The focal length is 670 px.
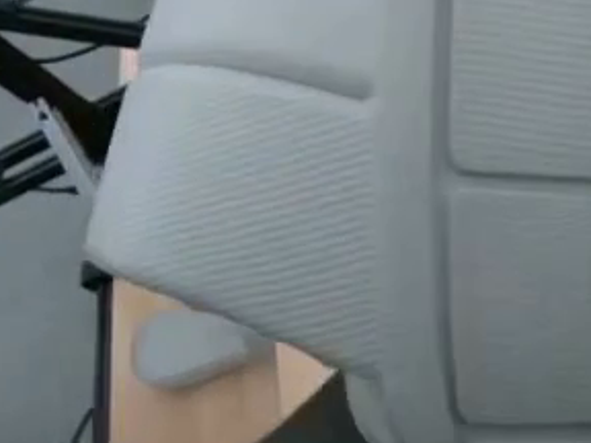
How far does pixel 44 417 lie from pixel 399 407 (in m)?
2.016

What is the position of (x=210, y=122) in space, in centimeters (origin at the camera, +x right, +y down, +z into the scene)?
(-1.0, -1.2, 8.5)

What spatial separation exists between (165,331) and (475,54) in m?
0.617

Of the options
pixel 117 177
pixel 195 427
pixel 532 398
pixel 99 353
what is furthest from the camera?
pixel 99 353

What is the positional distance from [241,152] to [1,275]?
93.99 inches

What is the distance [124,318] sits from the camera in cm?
72.1

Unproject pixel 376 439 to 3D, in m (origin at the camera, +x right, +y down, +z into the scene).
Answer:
(0.008, 0.022, 0.066)

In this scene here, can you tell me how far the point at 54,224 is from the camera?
2262 mm

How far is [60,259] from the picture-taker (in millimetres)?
2166

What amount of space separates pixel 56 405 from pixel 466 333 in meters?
1.998

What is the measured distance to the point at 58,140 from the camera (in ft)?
2.610

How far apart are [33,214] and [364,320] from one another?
242.5cm

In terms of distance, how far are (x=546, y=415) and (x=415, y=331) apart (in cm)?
1.7

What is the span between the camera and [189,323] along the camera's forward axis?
64.8 centimetres

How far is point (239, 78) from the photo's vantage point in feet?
0.278

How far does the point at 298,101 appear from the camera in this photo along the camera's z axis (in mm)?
81

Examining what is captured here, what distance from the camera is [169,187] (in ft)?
0.283

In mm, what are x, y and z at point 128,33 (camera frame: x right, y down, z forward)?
(-167, -194, 726)

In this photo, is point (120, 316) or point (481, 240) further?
point (120, 316)

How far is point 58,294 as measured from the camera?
2.103 meters

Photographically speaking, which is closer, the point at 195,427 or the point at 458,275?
the point at 458,275

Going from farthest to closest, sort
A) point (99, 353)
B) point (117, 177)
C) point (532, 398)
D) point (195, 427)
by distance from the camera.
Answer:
point (99, 353), point (195, 427), point (117, 177), point (532, 398)

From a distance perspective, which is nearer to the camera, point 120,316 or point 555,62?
point 555,62
